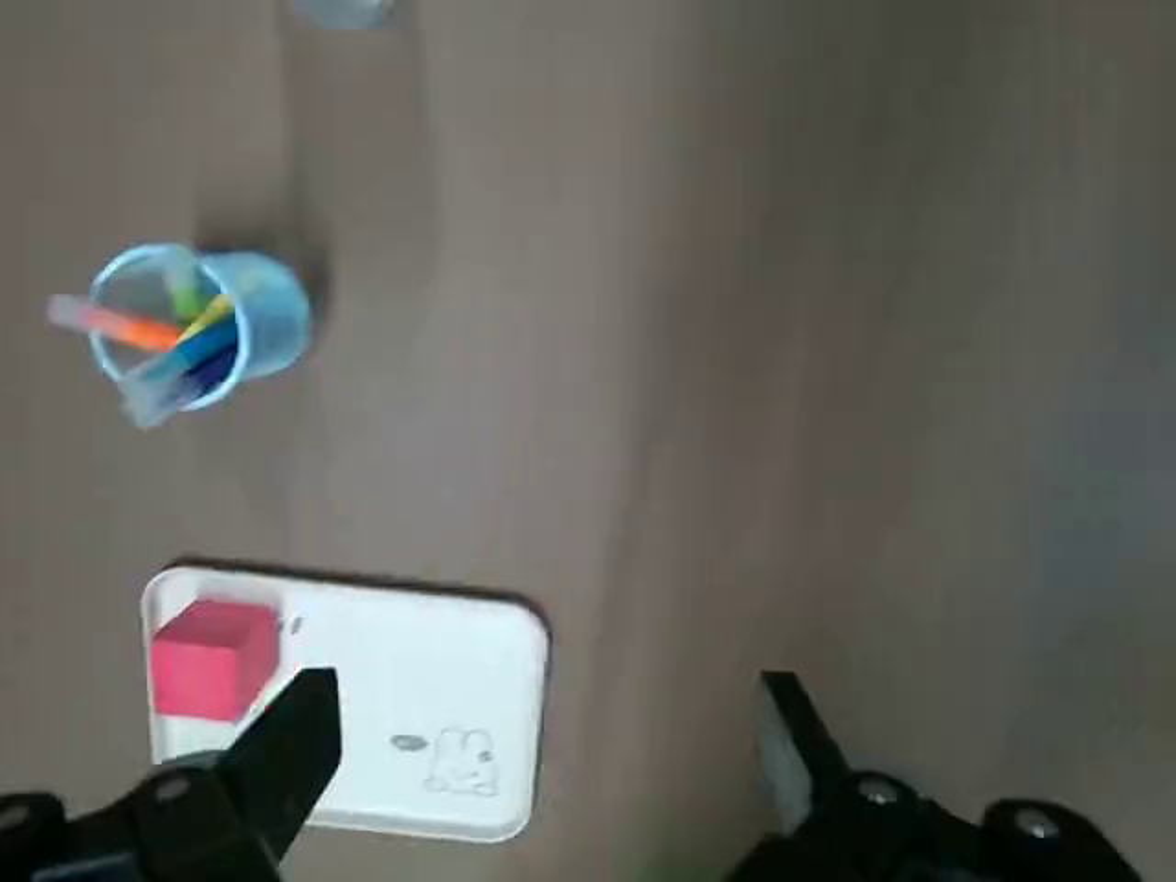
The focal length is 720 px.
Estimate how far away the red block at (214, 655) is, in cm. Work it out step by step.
Actual size ≈ 8.4 cm
Edges: (214, 601), (214, 719)
Size in pixels = 719 - 601 = 118 px
Depth = focal length * actual size / size in pixels = 720 * 8.4 / 118 = 51.3 cm
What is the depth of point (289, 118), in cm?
45.3
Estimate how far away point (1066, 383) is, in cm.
49.2
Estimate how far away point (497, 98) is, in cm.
44.9
